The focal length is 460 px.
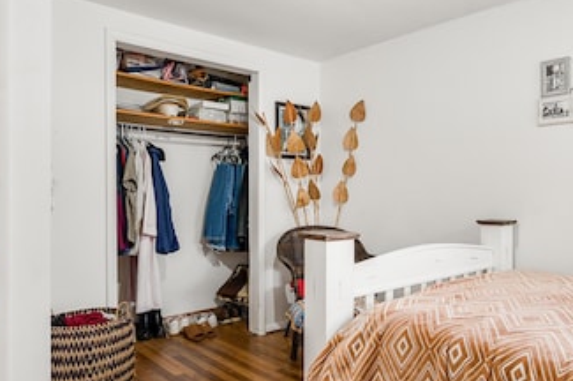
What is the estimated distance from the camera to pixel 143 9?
9.55 ft

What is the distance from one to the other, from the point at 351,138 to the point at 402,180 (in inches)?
22.0

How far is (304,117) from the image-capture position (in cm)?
376

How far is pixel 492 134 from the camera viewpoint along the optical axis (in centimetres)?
258

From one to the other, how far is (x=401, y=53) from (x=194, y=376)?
2474 mm

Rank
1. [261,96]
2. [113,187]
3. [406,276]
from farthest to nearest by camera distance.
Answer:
1. [261,96]
2. [113,187]
3. [406,276]

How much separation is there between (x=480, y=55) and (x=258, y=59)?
162 cm

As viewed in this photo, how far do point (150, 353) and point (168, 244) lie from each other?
0.80 m

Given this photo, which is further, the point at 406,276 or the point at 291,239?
the point at 291,239

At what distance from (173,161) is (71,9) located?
137 centimetres

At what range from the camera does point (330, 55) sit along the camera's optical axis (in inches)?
145

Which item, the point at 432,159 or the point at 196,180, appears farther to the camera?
the point at 196,180

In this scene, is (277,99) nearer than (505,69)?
No

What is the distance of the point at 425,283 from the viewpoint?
1.98 meters

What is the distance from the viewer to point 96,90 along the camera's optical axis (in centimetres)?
288

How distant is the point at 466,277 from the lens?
217cm

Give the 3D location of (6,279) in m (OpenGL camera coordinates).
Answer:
(-1.14, -0.37, -2.11)

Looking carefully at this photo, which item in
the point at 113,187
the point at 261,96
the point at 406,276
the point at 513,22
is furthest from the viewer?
the point at 261,96

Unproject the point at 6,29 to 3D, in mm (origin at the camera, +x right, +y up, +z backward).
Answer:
(-1146, 676, -2124)

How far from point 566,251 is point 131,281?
3.00 meters

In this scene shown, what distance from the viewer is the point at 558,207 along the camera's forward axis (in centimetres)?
226

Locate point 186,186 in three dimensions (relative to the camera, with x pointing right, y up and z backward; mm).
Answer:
(-787, 35, -3943)

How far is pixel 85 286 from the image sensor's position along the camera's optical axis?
283cm
